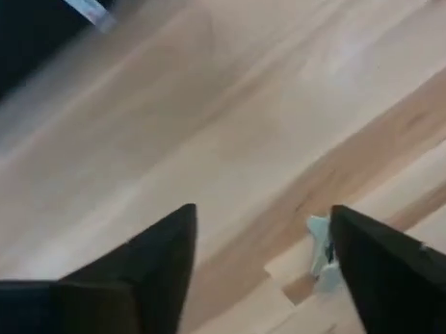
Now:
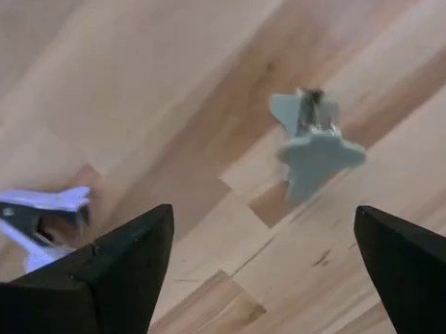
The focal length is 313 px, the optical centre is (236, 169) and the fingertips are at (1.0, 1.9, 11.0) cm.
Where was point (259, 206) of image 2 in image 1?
[289, 290]
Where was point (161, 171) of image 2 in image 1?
[223, 260]
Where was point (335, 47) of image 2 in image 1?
[356, 186]
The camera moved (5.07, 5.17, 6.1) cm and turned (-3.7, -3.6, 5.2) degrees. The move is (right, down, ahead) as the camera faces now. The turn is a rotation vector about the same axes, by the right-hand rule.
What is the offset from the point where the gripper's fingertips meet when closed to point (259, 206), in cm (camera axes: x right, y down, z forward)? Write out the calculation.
In image 1: (289, 290)
Lens distortion: small
Corrected for the turn = (289, 290) rotated by (3.7, 3.6, -5.2) degrees = (318, 263)
Disparity in x = 318 − 259 = 59 px
Pixels from centre = 318 − 236 = 82 px
Depth = (focal length × move right − pixels from centre × move ahead) / disparity = (313 × 5.07 − 82 × 6.1) / 59 = (1586.91 − 500.2) / 59 = 1086.71 / 59 = 18.4 cm
Right of the camera = (x − centre x) × depth / focal length = (259 − 236) × 18.4 / 313 = 1.4 cm
Down from the camera = (y − centre y) × depth / focal length = (206 − 169) × 18.4 / 313 = 2.2 cm
Offset = (right, down, depth) − fingertips = (1.4, 2.2, 18.4) − (1.0, 1.9, 11.0) = (0.4, 0.3, 7.4) cm
Between the fingers? no
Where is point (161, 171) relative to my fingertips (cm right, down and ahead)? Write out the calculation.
In image 1: (223, 260)
Lens distortion: small
Corrected for the turn = (223, 260) rotated by (3.7, 3.6, -5.2) degrees = (250, 238)
Disparity in x = 250 − 161 = 89 px
Pixels from centre = 250 − 236 = 14 px
Depth = (focal length × move right − pixels from centre × move ahead) / disparity = (313 × 5.07 − 14 × 6.1) / 89 = (1586.91 − 85.4) / 89 = 1501.51 / 89 = 16.9 cm
Right of the camera = (x − centre x) × depth / focal length = (161 − 236) × 16.9 / 313 = -4.0 cm
Down from the camera = (y − centre y) × depth / focal length = (171 − 169) × 16.9 / 313 = 0.1 cm
Offset = (right, down, depth) − fingertips = (-4.0, 0.1, 16.9) − (1.0, 1.9, 11.0) = (-5.0, -1.8, 5.9) cm
Between the fingers? no
